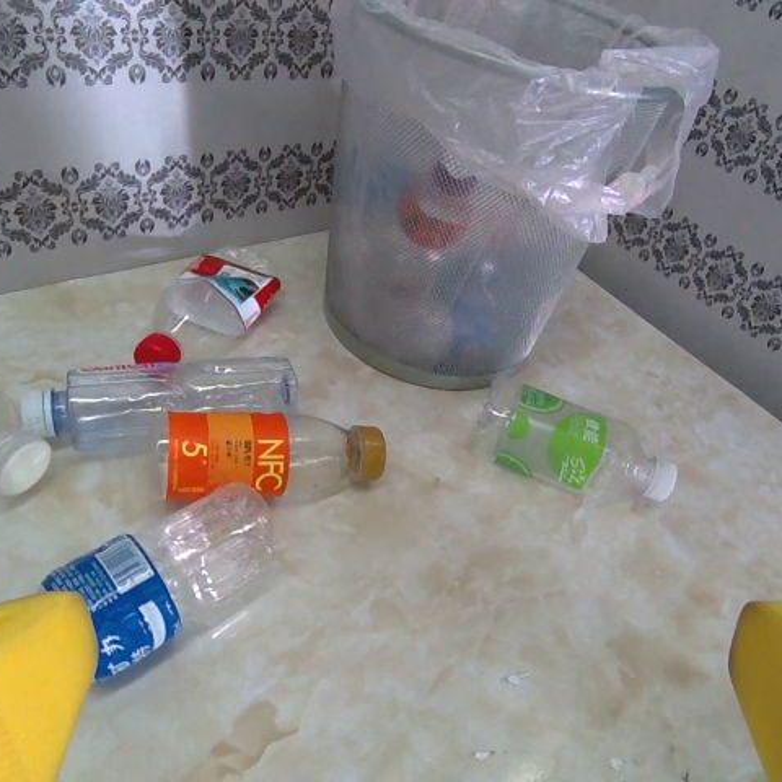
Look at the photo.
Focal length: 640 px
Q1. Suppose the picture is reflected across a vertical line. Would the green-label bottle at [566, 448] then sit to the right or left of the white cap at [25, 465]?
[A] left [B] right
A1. [A]

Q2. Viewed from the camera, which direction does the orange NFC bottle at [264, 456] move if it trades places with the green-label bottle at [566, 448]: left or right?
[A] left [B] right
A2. [B]

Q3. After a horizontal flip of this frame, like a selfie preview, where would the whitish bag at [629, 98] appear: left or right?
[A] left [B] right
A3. [A]

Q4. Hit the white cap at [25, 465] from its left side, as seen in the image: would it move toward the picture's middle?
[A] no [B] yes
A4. [B]

